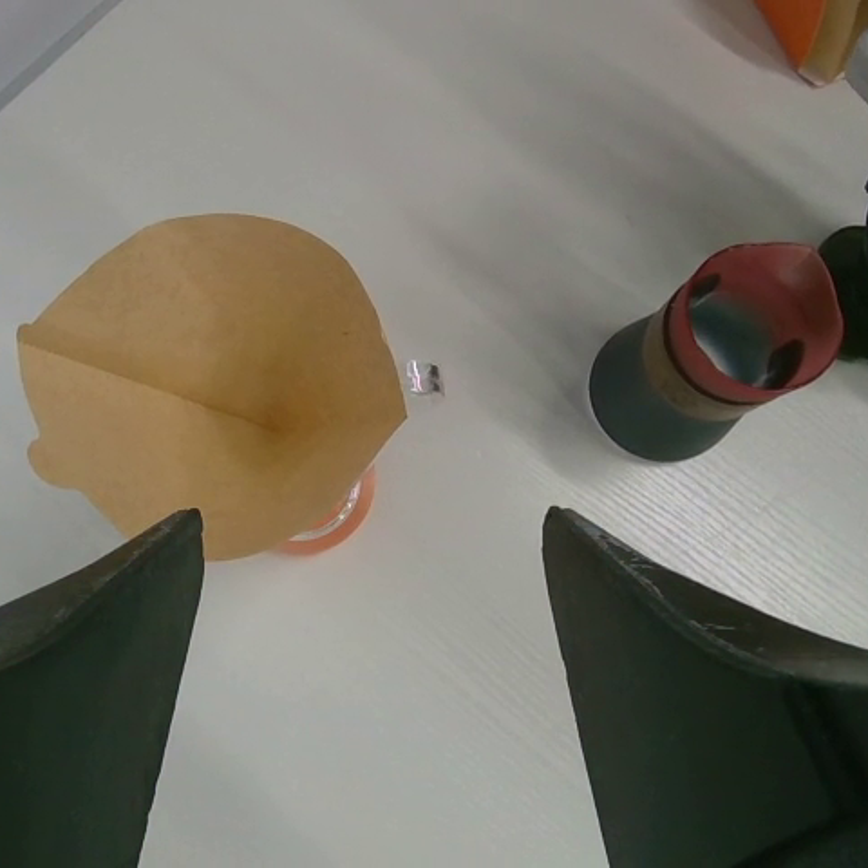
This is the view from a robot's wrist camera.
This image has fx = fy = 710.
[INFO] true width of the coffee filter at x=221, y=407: 10.5 cm.
